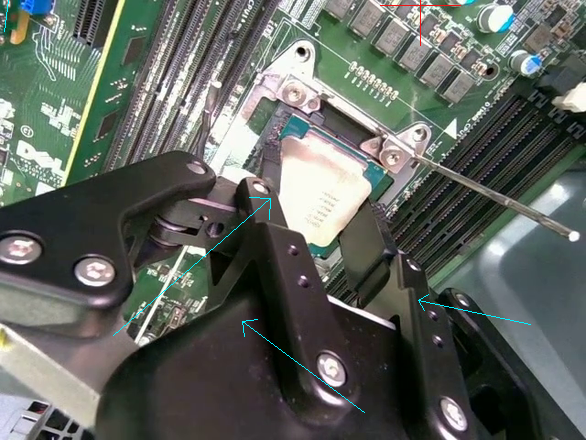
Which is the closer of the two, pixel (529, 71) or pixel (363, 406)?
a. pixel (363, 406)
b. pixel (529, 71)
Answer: a. pixel (363, 406)
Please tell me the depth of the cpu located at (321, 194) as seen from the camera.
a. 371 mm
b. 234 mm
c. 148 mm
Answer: c. 148 mm
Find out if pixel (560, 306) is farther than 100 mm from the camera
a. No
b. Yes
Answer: b. Yes
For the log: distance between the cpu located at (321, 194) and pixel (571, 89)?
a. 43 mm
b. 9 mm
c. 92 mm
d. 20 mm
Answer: c. 92 mm
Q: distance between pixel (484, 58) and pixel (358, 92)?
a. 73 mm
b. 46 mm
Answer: b. 46 mm
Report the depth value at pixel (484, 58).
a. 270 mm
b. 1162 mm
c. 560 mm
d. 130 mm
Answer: d. 130 mm
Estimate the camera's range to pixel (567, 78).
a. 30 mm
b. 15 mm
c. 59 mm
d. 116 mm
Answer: d. 116 mm
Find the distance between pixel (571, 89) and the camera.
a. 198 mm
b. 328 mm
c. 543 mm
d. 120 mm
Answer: d. 120 mm
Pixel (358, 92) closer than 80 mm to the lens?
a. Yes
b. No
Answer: b. No
